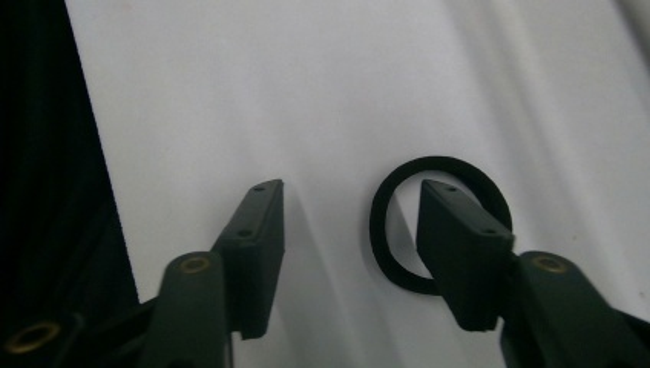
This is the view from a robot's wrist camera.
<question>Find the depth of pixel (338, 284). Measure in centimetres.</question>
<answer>10.4 centimetres</answer>
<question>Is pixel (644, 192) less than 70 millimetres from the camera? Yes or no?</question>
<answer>No</answer>
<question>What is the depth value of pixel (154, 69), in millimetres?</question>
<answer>111 millimetres</answer>
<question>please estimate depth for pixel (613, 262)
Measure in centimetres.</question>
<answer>11.6 centimetres</answer>
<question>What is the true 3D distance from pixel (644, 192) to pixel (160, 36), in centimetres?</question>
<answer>18.3 centimetres</answer>
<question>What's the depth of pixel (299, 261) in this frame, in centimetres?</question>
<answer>10.4 centimetres</answer>
